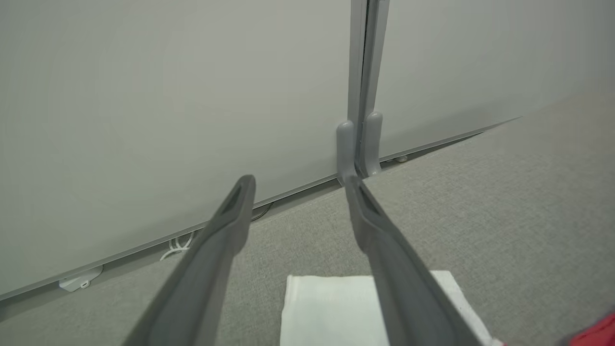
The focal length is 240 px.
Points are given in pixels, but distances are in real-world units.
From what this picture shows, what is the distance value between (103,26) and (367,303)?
0.400 meters

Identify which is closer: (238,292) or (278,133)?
(238,292)

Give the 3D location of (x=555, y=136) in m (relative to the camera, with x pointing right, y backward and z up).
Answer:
(0.298, -0.268, 0.038)

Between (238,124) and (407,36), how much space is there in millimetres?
326

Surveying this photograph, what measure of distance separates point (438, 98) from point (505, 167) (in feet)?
1.062

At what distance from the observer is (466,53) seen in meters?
0.449

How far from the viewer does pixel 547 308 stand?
144 millimetres

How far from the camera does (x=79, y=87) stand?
11.75 inches

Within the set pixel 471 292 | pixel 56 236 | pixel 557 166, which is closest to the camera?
pixel 471 292

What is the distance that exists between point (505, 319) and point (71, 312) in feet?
1.123

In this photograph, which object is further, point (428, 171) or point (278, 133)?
point (278, 133)

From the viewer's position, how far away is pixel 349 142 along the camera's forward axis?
20.34 inches

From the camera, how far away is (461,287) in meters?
0.162

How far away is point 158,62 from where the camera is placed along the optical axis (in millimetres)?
308

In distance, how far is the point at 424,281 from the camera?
5.9cm

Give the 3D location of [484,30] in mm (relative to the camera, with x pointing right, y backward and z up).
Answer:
(331, -423, 259)

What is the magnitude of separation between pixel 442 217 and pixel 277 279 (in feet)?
0.496

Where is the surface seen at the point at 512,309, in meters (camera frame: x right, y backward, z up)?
(0.135, -0.147, -0.093)

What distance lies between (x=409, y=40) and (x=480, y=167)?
0.267 meters

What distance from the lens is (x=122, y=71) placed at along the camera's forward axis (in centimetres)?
30.2

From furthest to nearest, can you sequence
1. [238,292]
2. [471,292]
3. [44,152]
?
[44,152] → [238,292] → [471,292]

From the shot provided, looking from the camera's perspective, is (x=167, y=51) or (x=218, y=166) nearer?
(x=167, y=51)

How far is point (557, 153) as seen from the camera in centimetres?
24.4
